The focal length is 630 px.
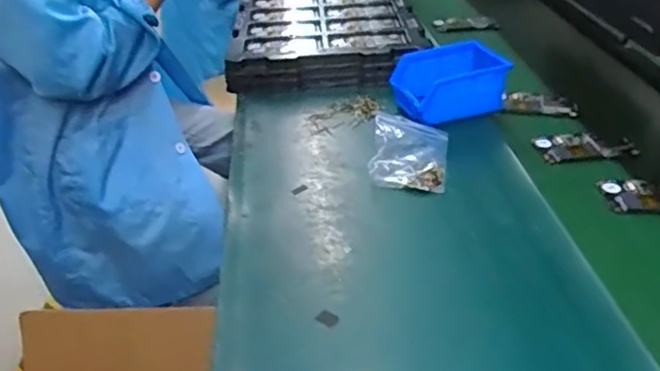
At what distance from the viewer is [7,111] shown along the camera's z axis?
1.015m

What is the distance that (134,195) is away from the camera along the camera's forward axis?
3.550 ft

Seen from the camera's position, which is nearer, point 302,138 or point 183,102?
point 302,138

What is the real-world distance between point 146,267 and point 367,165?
58.4 cm

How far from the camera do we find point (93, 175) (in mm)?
1065

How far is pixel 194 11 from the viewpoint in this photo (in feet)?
5.651

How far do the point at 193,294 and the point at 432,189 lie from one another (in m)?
0.622

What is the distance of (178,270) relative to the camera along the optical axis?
45.50 inches

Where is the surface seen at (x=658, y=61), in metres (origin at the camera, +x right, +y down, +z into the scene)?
(0.514, -0.195, 0.979)

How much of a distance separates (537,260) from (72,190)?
31.38 inches

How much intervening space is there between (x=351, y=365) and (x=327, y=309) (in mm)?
68

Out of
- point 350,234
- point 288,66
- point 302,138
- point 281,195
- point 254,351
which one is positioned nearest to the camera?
point 254,351

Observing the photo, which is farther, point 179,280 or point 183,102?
point 183,102

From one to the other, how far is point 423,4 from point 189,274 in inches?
32.83

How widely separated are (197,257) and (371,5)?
589mm

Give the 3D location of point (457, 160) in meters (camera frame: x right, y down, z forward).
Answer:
(0.161, -0.031, 0.788)

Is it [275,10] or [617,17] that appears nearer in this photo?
[617,17]

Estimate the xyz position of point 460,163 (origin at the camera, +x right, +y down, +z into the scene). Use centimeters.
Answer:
(16.3, -2.8, 78.5)

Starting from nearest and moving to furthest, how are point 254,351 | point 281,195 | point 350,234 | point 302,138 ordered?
point 254,351 → point 350,234 → point 281,195 → point 302,138

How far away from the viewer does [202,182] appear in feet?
3.770

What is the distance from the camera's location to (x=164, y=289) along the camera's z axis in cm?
118.0

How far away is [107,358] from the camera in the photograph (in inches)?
45.14

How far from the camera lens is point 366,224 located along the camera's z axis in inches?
26.93
